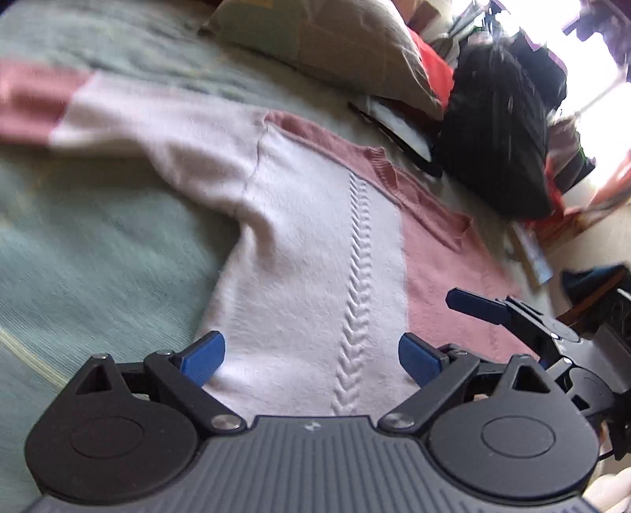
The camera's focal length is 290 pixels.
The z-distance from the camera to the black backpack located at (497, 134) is 41.9 centimetres.
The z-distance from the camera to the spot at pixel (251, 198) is 19.2 centimetres.
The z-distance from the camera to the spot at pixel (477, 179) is 50.6 centimetres.
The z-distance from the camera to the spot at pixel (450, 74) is 68.0 centimetres.
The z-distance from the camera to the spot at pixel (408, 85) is 43.1 centimetres.
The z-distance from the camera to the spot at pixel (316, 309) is 19.0 centimetres.
